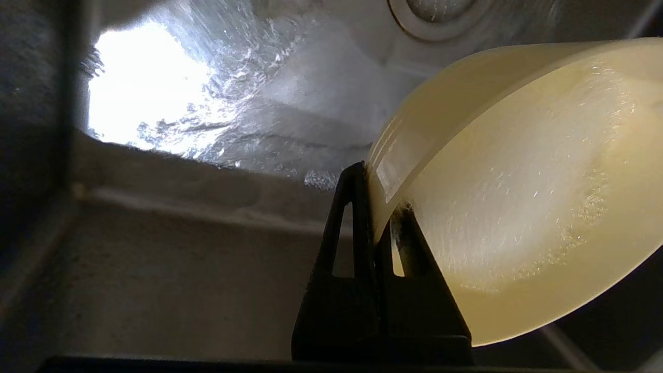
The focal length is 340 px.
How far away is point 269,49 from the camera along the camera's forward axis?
260 mm

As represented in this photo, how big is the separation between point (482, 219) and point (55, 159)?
27.6cm

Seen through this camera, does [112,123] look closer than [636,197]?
No

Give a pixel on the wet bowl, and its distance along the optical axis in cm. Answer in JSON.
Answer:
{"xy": [518, 181], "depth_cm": 15.0}

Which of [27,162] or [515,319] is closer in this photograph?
[515,319]

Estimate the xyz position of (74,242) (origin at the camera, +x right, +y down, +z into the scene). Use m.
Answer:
(-0.175, 0.035, 0.228)

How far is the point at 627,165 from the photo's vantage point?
0.436ft

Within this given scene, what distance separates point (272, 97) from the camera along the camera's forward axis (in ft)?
0.909

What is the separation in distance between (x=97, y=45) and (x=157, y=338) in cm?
19.1

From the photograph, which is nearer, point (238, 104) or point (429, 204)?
point (429, 204)

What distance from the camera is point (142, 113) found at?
248mm

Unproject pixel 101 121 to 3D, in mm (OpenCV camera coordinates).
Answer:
(-167, -51, 242)

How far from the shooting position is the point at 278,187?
12.31 inches

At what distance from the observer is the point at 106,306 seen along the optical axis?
203 mm

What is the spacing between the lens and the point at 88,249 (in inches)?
8.97

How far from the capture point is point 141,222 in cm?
26.2

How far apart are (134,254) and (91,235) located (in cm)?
3.2

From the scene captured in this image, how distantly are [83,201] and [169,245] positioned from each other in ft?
0.238
